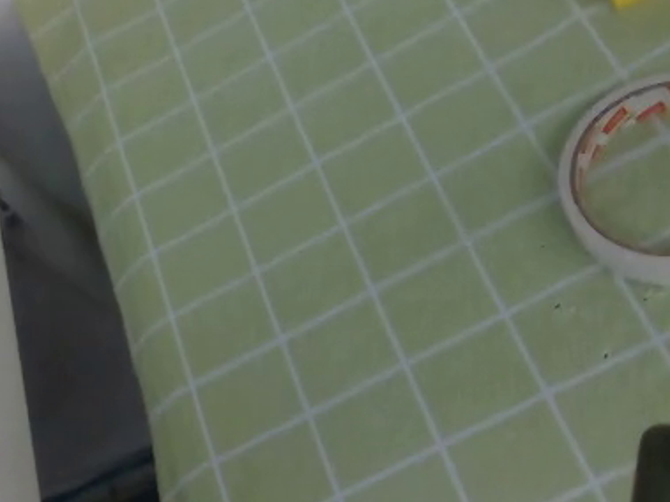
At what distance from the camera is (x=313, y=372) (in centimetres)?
49.5

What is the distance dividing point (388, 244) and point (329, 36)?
14.3 cm

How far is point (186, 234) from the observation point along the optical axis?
22.12 inches

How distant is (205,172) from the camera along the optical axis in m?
0.58

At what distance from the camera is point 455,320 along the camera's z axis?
48.0 cm

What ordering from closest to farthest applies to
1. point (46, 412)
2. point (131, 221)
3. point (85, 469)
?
point (131, 221), point (46, 412), point (85, 469)

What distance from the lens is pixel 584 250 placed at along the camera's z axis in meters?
0.47

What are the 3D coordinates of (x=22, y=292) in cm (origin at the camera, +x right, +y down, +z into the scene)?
(-26.3, 3.5, 90.1)

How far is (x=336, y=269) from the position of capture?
516 millimetres

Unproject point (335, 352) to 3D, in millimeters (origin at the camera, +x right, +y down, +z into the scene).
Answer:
(0, 47, 495)

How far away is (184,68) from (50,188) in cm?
28.0

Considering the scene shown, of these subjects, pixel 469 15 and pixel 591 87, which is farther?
pixel 469 15

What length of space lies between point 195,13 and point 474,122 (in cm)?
20.5

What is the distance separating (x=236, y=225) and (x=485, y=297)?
14.3 cm

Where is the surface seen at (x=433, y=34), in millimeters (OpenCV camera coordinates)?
(52, -114, 563)

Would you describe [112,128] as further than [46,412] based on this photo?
No

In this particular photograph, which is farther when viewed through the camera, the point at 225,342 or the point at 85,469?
the point at 85,469

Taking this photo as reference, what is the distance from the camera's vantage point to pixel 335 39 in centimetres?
58.8

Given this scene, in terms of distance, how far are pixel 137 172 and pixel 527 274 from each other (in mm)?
235

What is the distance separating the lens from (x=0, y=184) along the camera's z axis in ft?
2.47

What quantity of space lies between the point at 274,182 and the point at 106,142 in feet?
0.39

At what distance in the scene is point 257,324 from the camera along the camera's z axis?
1.701 feet

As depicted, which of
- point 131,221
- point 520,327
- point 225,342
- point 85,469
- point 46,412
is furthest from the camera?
point 85,469
